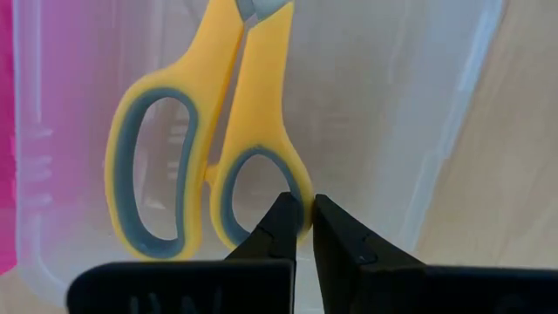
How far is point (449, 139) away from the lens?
13.3cm

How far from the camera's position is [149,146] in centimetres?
12.0

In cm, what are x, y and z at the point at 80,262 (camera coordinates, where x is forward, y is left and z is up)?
(13.3, 9.5, -4.8)

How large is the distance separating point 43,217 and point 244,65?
115 mm

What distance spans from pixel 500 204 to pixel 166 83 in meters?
0.166

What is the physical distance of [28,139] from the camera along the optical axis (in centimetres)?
11.5

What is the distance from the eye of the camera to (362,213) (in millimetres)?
138

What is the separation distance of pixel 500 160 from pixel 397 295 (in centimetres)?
13.4

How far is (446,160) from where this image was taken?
0.136m

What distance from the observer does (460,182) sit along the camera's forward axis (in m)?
0.139

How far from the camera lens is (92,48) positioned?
10.8cm

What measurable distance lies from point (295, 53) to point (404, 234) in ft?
0.340

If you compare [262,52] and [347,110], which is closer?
[262,52]

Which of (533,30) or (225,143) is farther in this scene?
(533,30)

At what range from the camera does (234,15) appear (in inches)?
3.17

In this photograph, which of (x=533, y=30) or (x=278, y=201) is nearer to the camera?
(x=278, y=201)

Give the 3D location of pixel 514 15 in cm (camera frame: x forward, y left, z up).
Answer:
(12.2, -10.2, 6.3)

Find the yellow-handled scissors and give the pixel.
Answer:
(174, 157)
